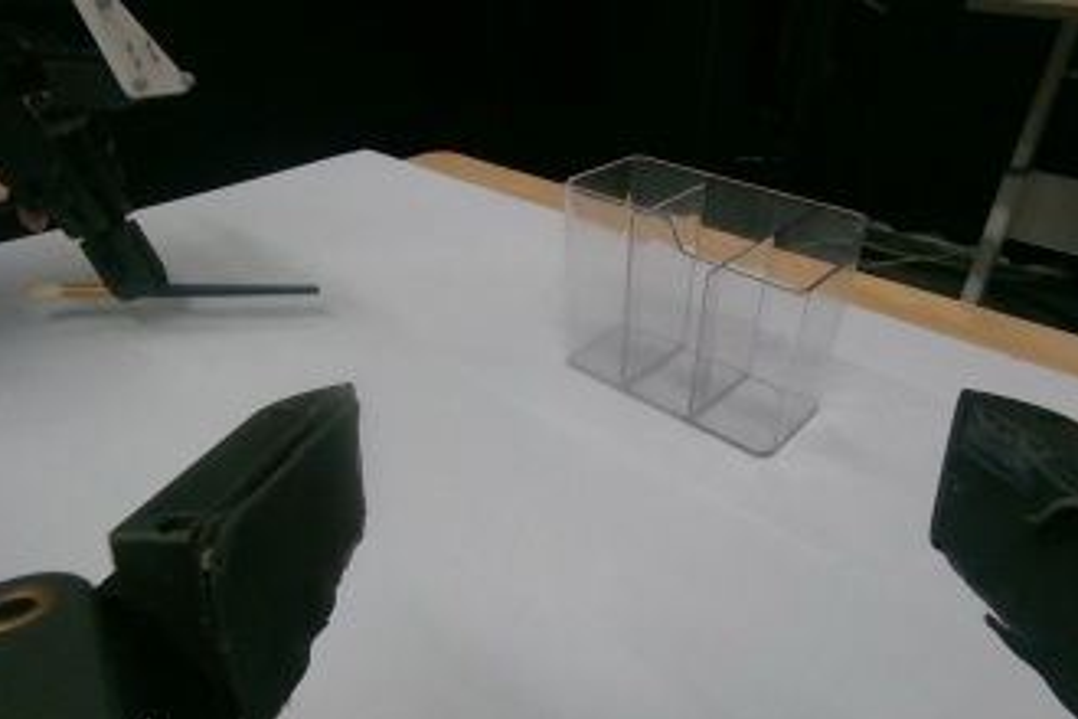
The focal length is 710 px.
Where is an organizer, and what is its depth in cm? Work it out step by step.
Location: (720, 325)
Opposite edges: (567, 269), (835, 341)
Size in pixels = sqrt((835 - 567)^2 + (341 - 269)^2) = 278 px
True size: about 13.3 cm
Distance = focal length * true size / size in pixels = 710 * 13.3 / 278 = 34.0 cm
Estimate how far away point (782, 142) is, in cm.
184.3
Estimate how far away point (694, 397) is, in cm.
33.9
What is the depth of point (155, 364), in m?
0.38
